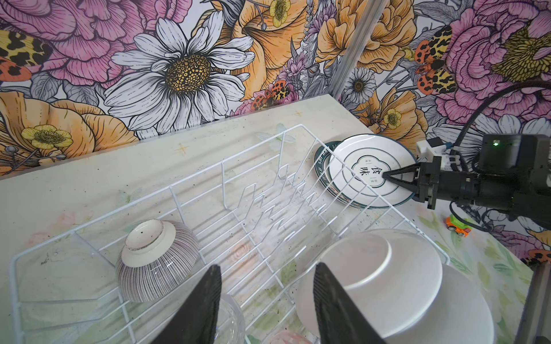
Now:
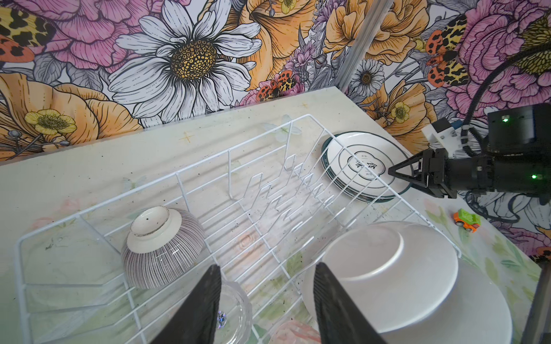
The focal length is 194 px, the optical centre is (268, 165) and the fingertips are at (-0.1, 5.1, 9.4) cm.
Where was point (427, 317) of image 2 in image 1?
[413, 324]
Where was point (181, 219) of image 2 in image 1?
[175, 232]
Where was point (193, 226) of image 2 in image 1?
[187, 238]
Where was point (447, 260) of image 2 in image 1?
[432, 268]
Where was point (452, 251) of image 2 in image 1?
[437, 258]
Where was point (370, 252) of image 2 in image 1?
[362, 259]
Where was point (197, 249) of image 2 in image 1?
[191, 261]
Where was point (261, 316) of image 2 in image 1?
[255, 327]
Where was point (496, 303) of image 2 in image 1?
[479, 308]
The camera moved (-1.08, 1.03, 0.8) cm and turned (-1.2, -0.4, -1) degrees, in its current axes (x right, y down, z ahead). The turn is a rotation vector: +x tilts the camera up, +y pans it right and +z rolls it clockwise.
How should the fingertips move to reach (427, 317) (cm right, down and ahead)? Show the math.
Same point in image 1: (413, 324)
Lens distortion: small
Corrected for the turn = (413, 324) rotated by (1.2, 0.4, 1) degrees = (410, 321)
Shift in x = 410 - 427 = -17 px
Pixels from centre = 410 - 268 = 142 px
Depth = (focal length · move right - pixels from centre · move ahead) / shift = (194 · (-1.08) - 142 · 0.8) / (-17) = (-209.52 - 113.6) / (-17) = -323.12 / (-17) = 19.0 cm
Right of the camera ≈ 15.6 cm
Down from the camera ≈ 13.9 cm
From the fingertips = (right, down, depth) - fingertips = (15.6, 13.9, 19.0) - (-0.1, 5.1, 9.4) = (15.7, 8.8, 9.6) cm
Between the fingers? no
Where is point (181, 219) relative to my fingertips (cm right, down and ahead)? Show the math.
Same point in image 1: (175, 232)
Lens distortion: small
Corrected for the turn = (175, 232) rotated by (1.2, 0.4, 1) degrees = (176, 226)
Shift in y = 226 - 219 = 7 px, too small to triangulate
Estimated depth ≈ 28.0 cm
Right of the camera ≈ -12.6 cm
Down from the camera ≈ 7.3 cm
From the fingertips = (right, down, depth) - fingertips = (-12.6, 7.3, 28.0) - (-0.1, 5.1, 9.4) = (-12.5, 2.2, 18.6) cm
Between the fingers? no
